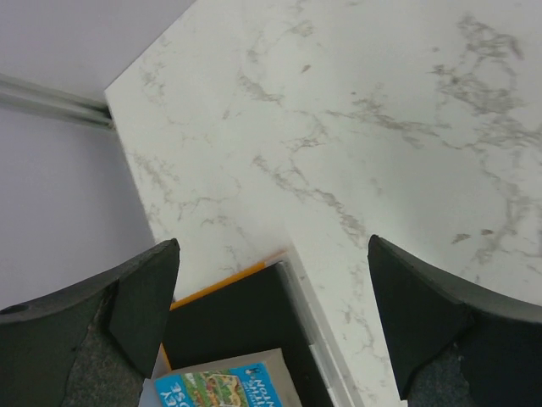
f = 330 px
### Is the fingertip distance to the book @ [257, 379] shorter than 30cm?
yes

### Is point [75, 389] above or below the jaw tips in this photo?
below

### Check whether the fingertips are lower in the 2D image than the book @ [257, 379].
no

